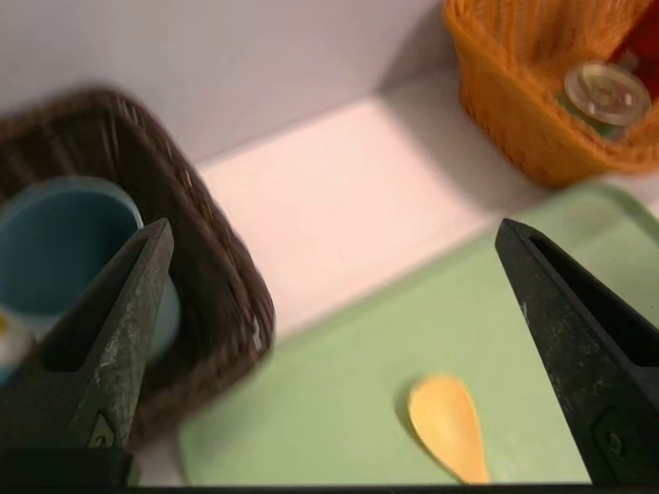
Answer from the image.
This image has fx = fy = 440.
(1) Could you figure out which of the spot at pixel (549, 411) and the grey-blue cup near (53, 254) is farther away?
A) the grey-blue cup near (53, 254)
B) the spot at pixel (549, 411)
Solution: B
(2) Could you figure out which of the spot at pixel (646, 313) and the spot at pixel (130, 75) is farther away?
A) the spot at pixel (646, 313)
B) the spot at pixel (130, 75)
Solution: A
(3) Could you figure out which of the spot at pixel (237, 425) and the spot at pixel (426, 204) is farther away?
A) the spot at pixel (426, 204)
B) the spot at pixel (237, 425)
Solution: A
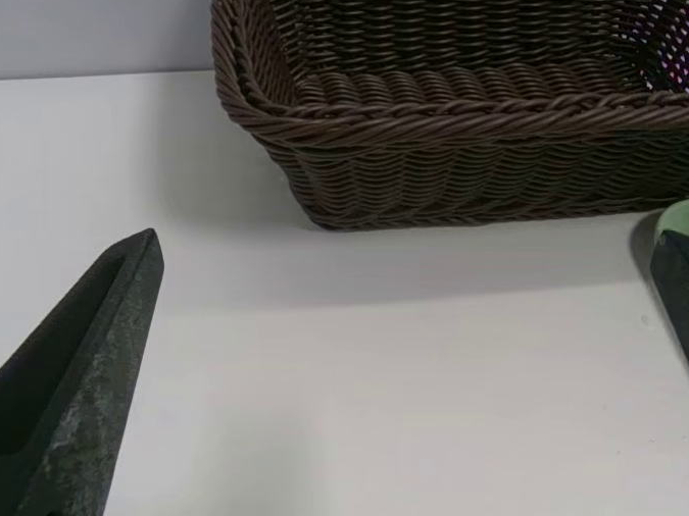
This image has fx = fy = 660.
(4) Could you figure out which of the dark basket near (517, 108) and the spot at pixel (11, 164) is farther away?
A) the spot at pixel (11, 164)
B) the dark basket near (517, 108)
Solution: A
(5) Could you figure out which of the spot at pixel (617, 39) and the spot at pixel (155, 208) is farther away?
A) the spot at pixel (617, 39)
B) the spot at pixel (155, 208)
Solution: A
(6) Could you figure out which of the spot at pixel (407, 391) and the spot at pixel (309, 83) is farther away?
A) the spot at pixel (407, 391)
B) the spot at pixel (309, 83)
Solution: B
